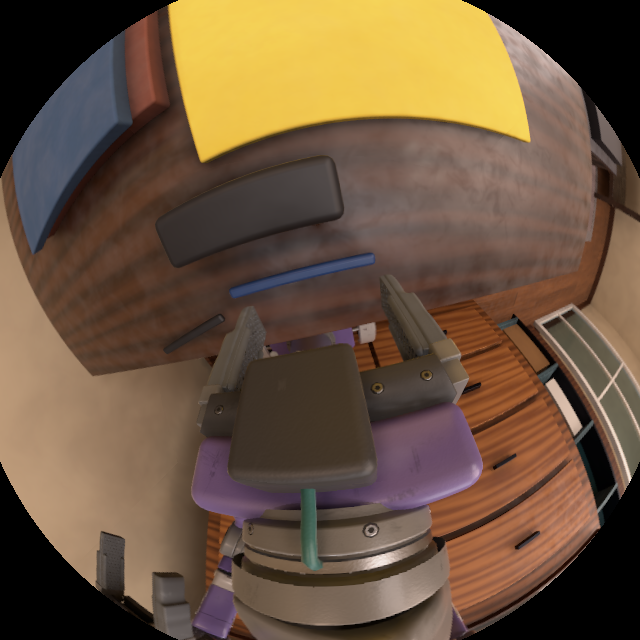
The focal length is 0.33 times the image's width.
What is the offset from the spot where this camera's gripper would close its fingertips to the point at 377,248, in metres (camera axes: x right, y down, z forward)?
(0.067, -0.071, 0.069)

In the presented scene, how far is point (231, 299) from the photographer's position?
25.7 centimetres

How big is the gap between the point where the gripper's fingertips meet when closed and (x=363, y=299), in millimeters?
125

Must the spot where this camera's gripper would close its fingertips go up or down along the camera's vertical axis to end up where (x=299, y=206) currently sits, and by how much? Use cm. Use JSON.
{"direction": "up", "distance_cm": 8.0}

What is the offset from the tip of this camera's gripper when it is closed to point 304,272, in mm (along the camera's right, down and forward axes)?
(-16, -42, 73)

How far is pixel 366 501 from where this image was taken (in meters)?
0.038

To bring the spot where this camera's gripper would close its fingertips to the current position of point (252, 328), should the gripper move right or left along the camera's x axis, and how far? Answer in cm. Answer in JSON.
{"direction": "left", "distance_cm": 4.7}

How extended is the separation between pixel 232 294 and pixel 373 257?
6.77 inches

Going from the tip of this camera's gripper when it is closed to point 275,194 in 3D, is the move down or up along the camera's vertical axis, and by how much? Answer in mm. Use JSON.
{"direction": "up", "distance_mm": 88}

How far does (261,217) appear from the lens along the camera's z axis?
155 mm

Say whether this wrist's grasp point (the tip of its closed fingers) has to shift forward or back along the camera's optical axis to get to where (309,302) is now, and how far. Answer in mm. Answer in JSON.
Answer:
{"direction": "forward", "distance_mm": 109}

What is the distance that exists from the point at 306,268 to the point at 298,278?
15 millimetres

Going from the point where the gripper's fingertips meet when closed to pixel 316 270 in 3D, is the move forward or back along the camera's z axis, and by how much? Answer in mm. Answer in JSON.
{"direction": "forward", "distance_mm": 72}

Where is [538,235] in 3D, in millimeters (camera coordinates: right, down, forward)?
(376, -146, 200)

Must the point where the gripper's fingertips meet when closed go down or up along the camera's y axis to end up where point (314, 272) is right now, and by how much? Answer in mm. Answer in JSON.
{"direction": "up", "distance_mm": 42}

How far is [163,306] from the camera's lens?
0.253 metres

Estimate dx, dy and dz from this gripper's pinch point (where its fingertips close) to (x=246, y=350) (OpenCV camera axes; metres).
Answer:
(-0.046, 0.030, -0.031)

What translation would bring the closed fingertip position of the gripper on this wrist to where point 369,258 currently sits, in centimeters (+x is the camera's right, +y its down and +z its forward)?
(5.6, -5.8, 6.6)

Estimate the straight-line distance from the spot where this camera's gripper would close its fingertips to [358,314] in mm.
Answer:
136
